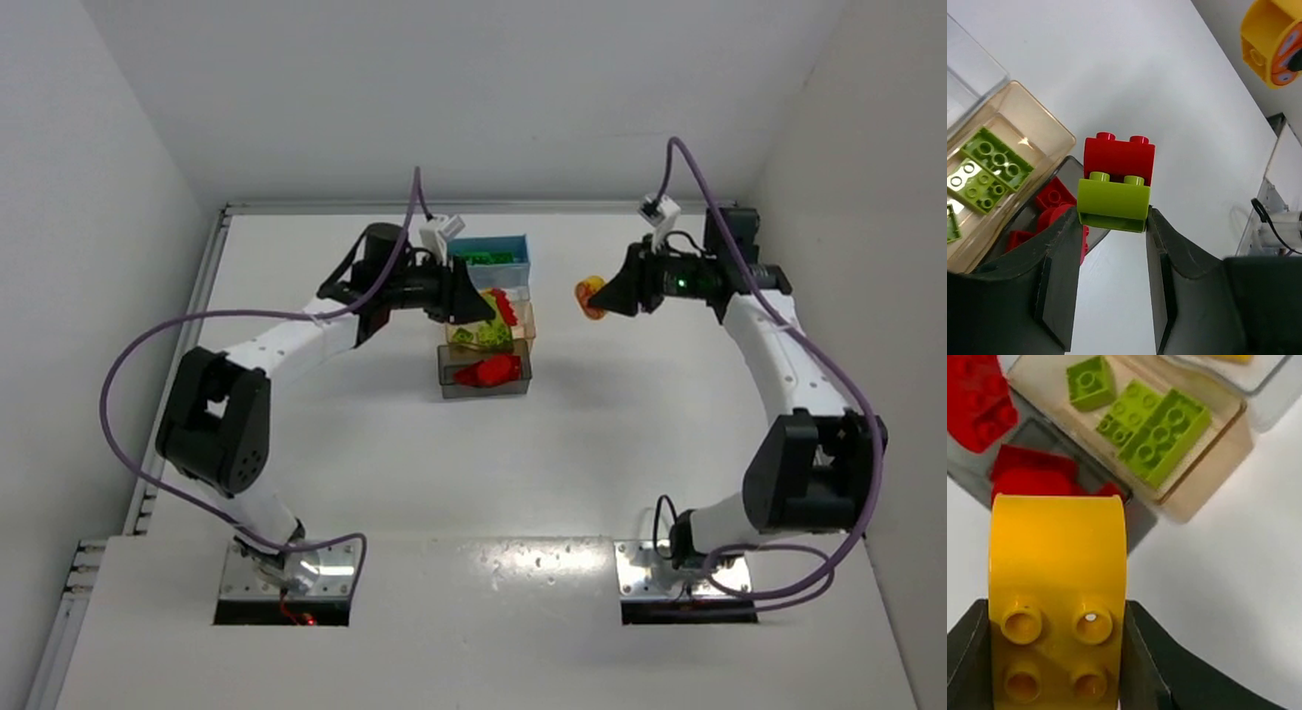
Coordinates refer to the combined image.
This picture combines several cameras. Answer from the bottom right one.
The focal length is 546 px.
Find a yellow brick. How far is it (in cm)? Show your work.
Pixel: (1058, 597)
Opposite edges: (988, 607), (1122, 609)
Size in pixels = √((1122 - 988)² + (609 - 607)²) = 134 px
Physical size ≈ 3.1 cm
Distance = focal length × physical size / size in pixels = 546 × 3.1 / 134 = 12.6 cm
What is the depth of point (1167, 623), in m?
0.37
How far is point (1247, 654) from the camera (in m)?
0.34
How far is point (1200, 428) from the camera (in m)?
0.37
